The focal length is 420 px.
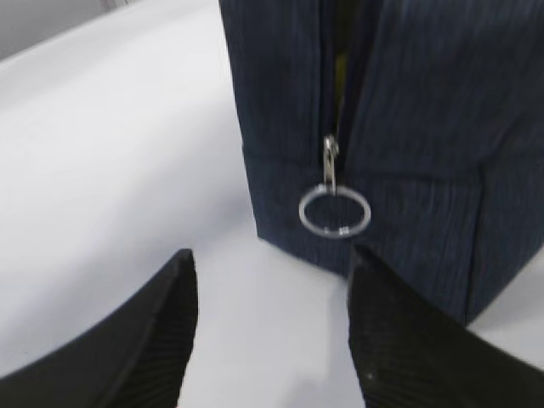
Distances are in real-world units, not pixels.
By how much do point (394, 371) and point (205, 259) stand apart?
199 millimetres

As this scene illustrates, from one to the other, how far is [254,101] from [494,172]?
0.094 metres

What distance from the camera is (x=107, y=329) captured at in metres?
0.078

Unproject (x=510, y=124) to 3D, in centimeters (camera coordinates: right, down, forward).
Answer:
(7.7, -2.1, 13.6)

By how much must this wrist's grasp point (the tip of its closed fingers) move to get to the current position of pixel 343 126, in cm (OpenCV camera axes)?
(2.8, -5.0, 4.1)

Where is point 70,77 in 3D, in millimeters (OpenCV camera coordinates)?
(-269, -147, 557)

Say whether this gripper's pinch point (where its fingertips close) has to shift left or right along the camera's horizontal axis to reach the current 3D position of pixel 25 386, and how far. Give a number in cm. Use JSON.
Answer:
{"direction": "left", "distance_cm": 3.4}

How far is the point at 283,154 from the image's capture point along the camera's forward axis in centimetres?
18.6

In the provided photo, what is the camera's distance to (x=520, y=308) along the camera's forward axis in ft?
0.667

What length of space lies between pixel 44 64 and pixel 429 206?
2.081 ft

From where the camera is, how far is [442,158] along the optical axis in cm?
15.2

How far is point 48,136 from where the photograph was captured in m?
0.443

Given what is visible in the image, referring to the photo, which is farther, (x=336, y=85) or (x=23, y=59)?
(x=23, y=59)

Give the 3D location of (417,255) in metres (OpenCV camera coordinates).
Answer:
(0.065, 0.030, 0.188)

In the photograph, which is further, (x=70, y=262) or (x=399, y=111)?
(x=70, y=262)

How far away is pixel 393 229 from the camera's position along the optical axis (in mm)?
186

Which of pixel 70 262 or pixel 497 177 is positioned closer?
pixel 497 177

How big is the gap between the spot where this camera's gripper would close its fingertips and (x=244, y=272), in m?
0.137

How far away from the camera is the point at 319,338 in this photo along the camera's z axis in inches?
8.37

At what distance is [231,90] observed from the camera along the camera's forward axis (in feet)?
1.436

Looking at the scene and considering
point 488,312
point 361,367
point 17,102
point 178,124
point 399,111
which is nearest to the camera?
point 361,367

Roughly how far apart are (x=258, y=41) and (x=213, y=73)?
340mm

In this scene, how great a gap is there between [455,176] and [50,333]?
238mm

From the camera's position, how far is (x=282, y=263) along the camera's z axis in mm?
254

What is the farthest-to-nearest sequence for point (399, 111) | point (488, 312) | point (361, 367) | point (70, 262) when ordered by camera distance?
point (70, 262) > point (488, 312) > point (399, 111) > point (361, 367)

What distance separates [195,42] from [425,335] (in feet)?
1.800

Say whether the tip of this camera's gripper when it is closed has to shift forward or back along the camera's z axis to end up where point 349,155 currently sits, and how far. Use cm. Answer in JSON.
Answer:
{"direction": "forward", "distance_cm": 4.8}
